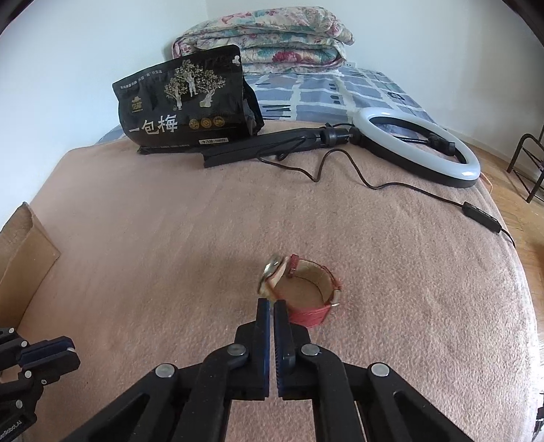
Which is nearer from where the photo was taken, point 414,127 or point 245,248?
point 245,248

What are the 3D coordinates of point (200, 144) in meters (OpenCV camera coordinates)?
(-0.106, -0.117, 0.317)

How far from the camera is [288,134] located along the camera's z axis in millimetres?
291

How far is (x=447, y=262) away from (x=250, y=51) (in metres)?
0.971

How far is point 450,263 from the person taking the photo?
17.0 cm

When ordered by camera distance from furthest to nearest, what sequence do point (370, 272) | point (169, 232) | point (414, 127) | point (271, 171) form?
point (414, 127) > point (271, 171) > point (169, 232) > point (370, 272)

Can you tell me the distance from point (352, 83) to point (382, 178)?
2.174 ft

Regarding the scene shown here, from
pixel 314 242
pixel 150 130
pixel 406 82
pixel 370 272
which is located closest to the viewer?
pixel 370 272

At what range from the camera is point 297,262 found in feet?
0.574

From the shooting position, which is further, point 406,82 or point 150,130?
point 406,82

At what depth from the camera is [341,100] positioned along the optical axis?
0.530 m

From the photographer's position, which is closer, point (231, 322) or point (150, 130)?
point (231, 322)

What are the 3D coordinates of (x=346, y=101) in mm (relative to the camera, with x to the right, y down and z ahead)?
(198, -323, 525)

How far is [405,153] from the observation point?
0.261 metres

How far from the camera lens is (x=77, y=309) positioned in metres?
0.155

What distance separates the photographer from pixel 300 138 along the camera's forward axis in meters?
0.292

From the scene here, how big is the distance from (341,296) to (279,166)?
0.179 m

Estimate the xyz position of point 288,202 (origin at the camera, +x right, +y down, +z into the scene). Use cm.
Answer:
(1.7, -2.0, 23.6)

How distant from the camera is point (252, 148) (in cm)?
28.6

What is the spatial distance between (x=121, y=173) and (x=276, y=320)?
36.5cm

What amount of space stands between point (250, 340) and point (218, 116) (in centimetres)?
27.4

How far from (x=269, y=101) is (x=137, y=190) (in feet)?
1.319

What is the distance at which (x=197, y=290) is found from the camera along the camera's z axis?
0.564 ft
